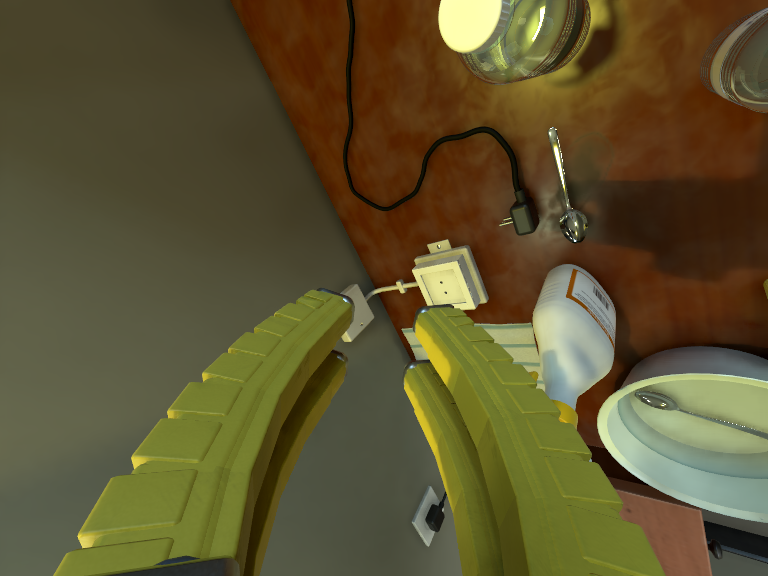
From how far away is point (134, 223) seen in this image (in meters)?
0.370

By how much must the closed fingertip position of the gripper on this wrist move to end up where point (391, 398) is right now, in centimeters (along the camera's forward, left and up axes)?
(51.4, -1.8, -20.6)

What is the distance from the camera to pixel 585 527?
59mm

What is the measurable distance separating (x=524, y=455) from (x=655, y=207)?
392 millimetres

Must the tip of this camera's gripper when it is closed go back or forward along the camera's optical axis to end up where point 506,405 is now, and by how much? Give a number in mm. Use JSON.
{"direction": "back", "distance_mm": 58}

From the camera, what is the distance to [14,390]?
0.947ft

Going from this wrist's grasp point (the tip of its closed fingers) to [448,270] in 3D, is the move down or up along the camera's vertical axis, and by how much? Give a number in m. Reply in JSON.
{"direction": "up", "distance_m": 0.053}

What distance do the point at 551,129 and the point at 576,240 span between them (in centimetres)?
13.5

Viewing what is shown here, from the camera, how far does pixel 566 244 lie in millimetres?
406

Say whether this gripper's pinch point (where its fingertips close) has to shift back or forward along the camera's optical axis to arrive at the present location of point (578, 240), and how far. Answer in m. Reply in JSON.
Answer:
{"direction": "forward", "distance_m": 0.244}

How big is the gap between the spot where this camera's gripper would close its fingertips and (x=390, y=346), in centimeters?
54.1

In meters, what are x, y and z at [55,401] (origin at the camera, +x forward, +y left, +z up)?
(0.307, 0.321, -0.111)

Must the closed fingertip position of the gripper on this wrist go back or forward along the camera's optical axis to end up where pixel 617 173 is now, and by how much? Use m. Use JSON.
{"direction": "forward", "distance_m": 0.196}

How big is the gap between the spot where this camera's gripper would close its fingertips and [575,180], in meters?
0.349

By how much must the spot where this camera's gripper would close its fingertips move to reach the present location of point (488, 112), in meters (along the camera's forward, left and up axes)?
(0.232, -0.127, 0.237)

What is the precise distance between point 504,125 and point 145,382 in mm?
515

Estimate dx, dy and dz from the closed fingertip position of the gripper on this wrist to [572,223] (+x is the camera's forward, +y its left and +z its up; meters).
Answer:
(0.243, -0.235, 0.106)

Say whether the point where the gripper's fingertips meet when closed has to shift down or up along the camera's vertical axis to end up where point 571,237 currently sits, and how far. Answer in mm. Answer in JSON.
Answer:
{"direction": "up", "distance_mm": 89}

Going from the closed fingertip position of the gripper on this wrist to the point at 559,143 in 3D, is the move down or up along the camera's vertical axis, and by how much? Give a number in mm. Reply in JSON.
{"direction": "up", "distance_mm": 189}

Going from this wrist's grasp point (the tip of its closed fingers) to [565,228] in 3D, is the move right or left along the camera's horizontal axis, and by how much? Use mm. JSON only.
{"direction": "right", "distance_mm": 228}
